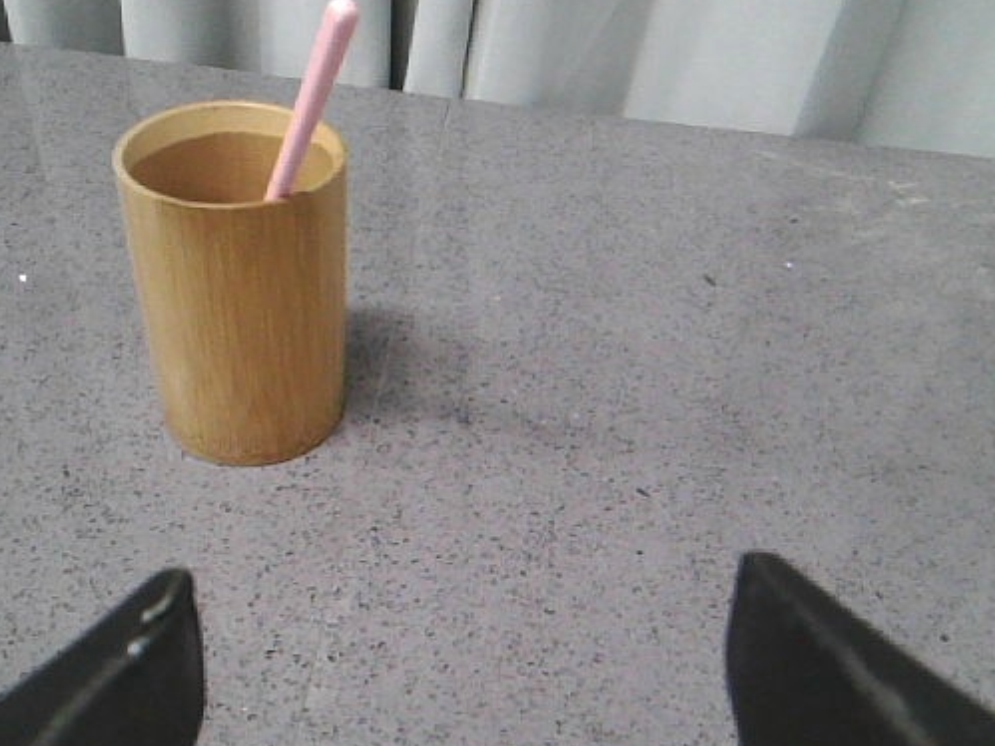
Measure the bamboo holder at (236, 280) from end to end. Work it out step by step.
Physical span ≈ 14.4 cm
Endpoints: (230, 102), (230, 461)
Span in pixels = 461 - 102 = 359 px
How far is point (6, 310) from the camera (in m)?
0.48
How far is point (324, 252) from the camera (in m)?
0.36
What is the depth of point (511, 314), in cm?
51.1
